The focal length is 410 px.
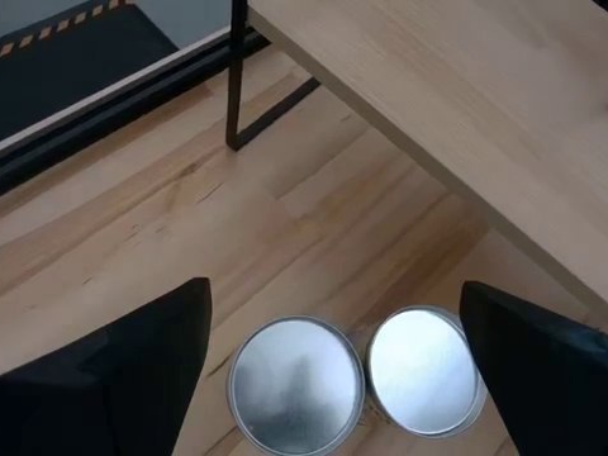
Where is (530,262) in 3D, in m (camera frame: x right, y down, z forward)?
(0.204, 0.031, 0.365)

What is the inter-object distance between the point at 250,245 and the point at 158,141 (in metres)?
0.120

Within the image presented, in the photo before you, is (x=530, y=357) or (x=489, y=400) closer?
(x=530, y=357)

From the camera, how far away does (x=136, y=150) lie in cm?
34.2

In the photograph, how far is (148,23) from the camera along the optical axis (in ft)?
4.906

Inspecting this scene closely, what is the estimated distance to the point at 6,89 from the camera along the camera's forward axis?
4.204 feet

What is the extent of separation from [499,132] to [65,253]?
30.0cm

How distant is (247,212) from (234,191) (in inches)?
0.83

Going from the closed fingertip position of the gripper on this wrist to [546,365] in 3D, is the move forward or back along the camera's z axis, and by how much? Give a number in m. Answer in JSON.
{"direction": "back", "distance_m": 0.034}

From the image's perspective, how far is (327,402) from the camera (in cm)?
20.4

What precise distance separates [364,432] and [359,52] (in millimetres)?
250

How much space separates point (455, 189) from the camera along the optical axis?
0.211 meters

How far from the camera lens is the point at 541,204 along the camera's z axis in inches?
8.19

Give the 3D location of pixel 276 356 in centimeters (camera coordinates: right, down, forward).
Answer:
(-1.4, 6.5, 20.7)

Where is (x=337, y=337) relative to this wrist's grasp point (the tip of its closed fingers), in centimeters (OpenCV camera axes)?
(0.7, 3.8, 10.7)

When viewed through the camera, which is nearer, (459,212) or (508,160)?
(508,160)

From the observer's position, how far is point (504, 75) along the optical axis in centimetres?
24.0

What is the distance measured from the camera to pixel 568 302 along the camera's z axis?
0.356 meters

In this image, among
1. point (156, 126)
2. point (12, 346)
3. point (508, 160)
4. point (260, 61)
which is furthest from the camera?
point (260, 61)

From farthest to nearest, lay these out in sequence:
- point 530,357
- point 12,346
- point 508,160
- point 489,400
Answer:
point 489,400
point 12,346
point 508,160
point 530,357

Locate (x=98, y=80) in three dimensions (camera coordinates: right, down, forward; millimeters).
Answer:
(-680, -487, 1356)

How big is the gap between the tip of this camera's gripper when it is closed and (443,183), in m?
0.128

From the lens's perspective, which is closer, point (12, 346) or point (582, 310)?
point (12, 346)

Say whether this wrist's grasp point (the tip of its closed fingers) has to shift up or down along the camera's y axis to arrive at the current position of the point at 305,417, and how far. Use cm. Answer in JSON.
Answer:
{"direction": "down", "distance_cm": 7.3}

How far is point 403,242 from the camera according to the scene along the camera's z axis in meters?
0.352

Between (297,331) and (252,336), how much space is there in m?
0.023
